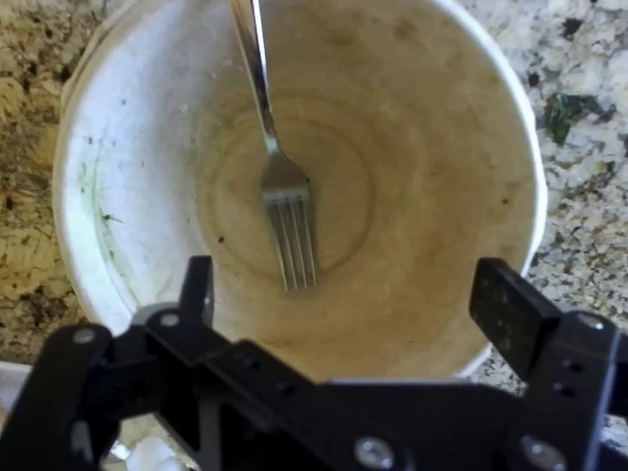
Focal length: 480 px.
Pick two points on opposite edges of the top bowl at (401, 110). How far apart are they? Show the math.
Physical span ≈ 20.7 cm
Edge pixels: (53, 189), (545, 189)
Apparent span = 545 − 53 = 492 px
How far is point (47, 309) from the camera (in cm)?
31.9
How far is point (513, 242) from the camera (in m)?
0.194
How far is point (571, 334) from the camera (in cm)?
10.8
